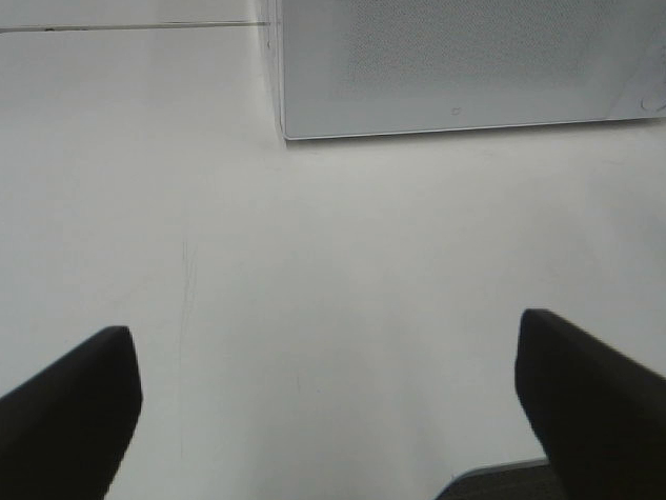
Point <32, 198> vs point <125, 374>, which is nearer the lens?
Answer:
Point <125, 374>
Of point <375, 413> and point <649, 86>, which sits deeper in the scene?
Answer:
Point <649, 86>
How much distance separates the camera from point <622, 101>, in centimetres? Round it.
Answer:
54 centimeters
